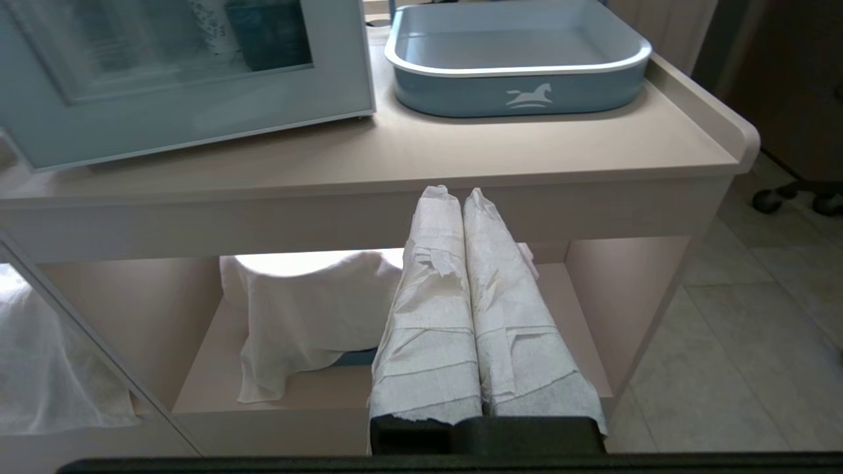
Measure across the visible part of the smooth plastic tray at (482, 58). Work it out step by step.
Real span ≈ 31.9 cm
Edge pixels: (391, 62), (651, 52)
Span in the image = √((651 − 391)² + (62 − 52)²) = 260 px
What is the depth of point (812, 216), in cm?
168.1
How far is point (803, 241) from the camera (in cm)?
159.6
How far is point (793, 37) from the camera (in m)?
1.765
